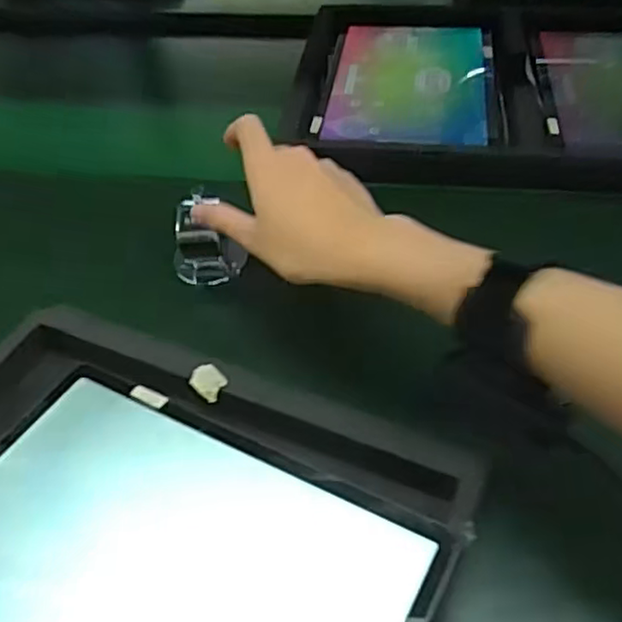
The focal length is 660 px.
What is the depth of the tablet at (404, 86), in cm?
67.6
